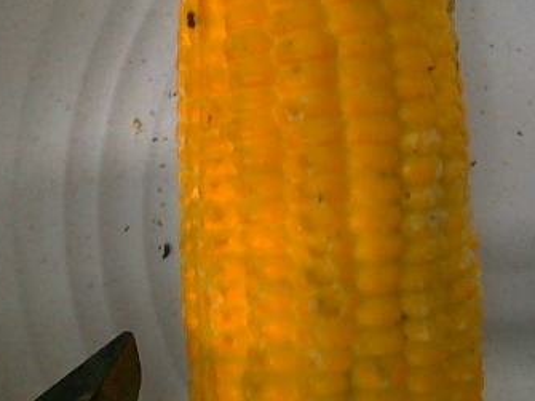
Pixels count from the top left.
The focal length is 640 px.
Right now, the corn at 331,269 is 2.3 cm from the gripper tips.
